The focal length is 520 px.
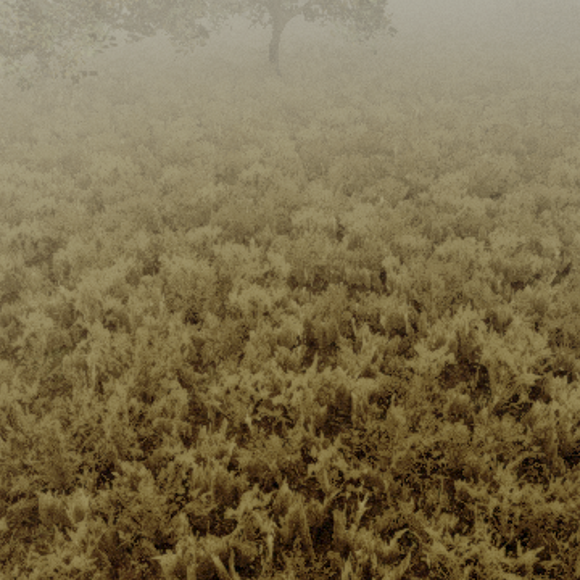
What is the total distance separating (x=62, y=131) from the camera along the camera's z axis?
10817 millimetres

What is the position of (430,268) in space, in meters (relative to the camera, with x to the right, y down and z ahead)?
(1.67, -0.29, 6.12)

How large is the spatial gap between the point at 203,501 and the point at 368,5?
1683 cm

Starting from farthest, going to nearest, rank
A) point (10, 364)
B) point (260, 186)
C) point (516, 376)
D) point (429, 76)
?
point (429, 76)
point (260, 186)
point (516, 376)
point (10, 364)

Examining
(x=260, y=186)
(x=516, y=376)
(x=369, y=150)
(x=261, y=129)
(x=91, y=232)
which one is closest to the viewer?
(x=516, y=376)

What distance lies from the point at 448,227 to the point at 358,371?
3.48 metres

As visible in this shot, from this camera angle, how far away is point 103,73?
15.7 metres

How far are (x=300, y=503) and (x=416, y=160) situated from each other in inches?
301

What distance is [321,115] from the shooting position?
11.7 meters

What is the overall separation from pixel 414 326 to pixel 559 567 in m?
2.77

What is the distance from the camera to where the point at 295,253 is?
6539mm

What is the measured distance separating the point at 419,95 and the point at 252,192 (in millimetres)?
8446

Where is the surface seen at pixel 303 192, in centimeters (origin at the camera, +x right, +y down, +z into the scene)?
(24, -172, 874)

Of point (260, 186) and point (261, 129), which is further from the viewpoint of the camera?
point (261, 129)

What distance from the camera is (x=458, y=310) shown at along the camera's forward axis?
5.73 meters

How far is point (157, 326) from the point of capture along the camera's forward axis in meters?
5.77

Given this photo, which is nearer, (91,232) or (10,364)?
(10,364)

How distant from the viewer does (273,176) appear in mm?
9346

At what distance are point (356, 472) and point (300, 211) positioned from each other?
4.31 meters

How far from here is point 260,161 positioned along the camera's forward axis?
33.1 feet

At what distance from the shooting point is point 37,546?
406 cm

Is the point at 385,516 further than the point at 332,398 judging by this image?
No

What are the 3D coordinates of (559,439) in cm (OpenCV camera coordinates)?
(228, 122, 459)
